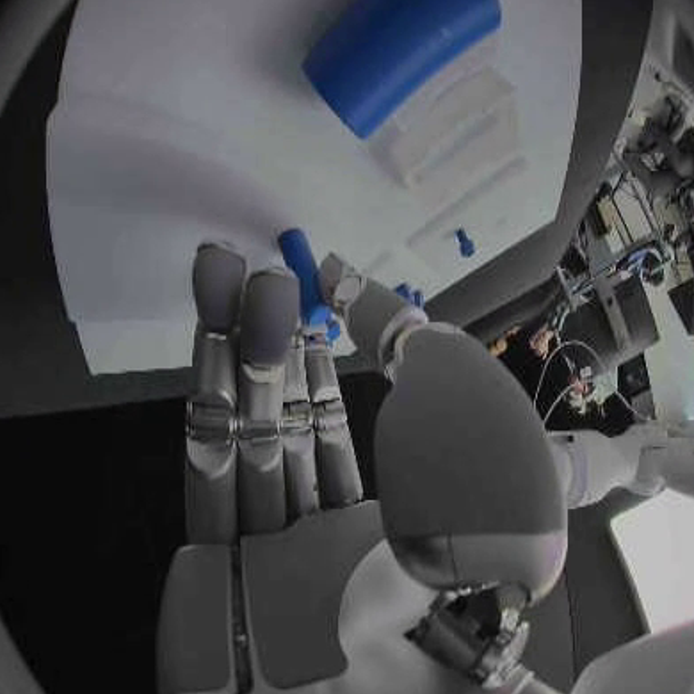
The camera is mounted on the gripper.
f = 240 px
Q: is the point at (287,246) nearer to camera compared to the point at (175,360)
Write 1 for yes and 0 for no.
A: 1
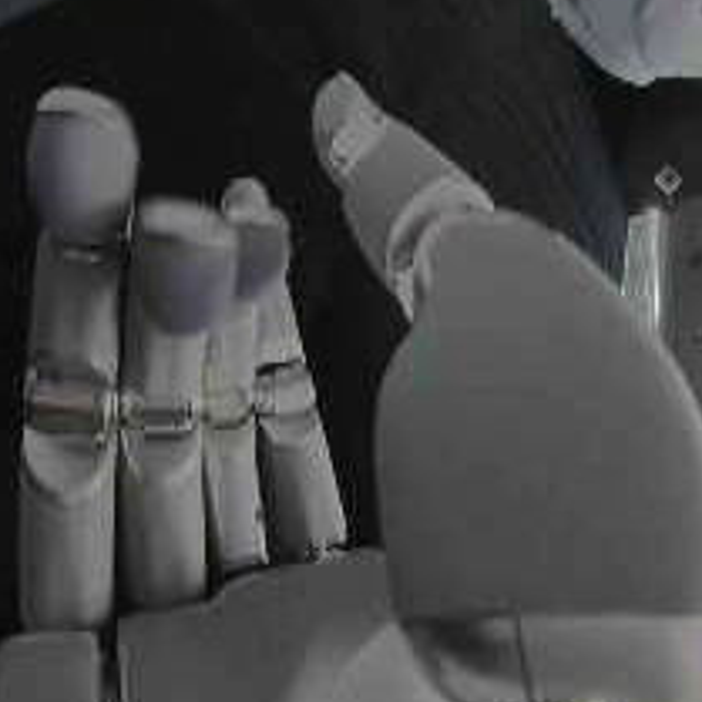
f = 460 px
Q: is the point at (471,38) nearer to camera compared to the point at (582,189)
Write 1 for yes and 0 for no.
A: 1
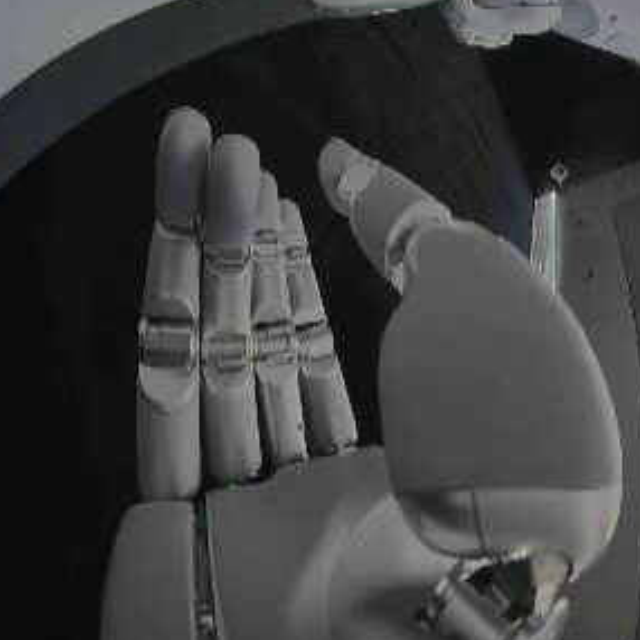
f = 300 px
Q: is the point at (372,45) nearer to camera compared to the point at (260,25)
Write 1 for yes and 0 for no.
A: 0
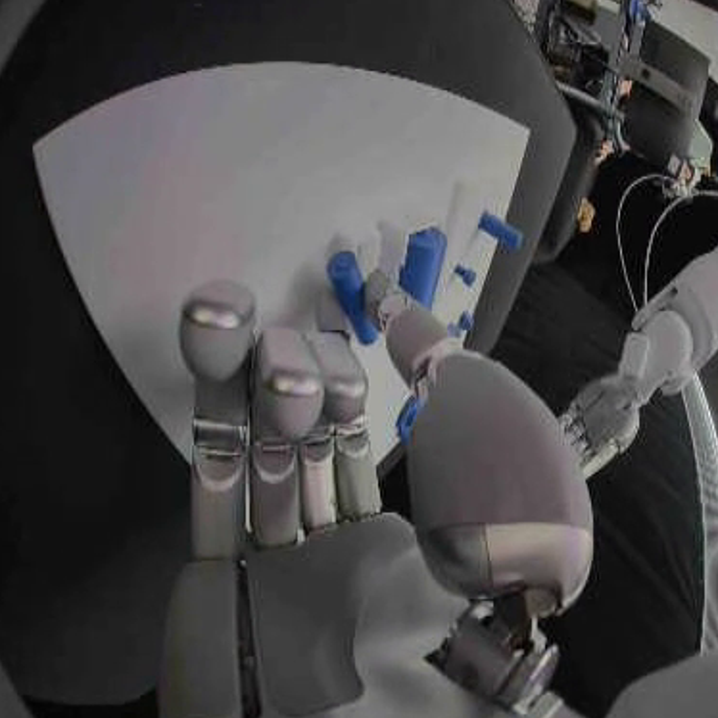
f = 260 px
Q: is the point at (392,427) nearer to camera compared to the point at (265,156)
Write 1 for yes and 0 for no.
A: 0
